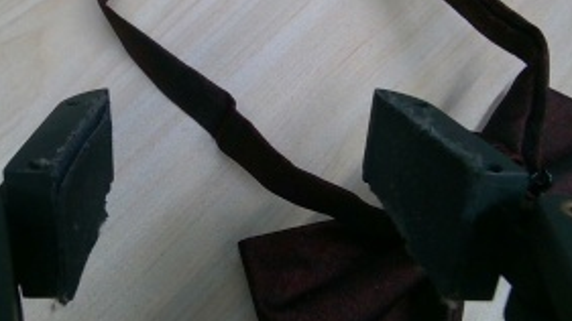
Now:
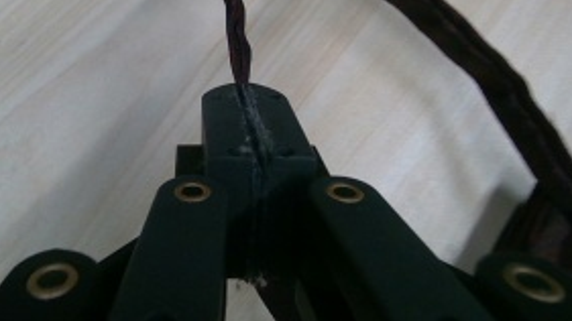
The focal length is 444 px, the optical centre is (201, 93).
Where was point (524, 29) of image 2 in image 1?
out of view
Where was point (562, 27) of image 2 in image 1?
out of view
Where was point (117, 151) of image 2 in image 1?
[117, 43]
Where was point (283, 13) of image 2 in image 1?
out of view
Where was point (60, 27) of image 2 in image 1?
out of view
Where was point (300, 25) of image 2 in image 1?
out of view
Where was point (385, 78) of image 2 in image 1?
out of view
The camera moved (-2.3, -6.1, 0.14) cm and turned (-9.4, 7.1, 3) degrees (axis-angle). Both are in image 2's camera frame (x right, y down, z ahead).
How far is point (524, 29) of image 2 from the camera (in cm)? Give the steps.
Match in image 1: out of view, so can't triangulate
Depth ≈ 17.3 cm
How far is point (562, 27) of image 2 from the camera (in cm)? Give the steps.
Match in image 1: out of view, so can't triangulate
Depth ≈ 17.5 cm
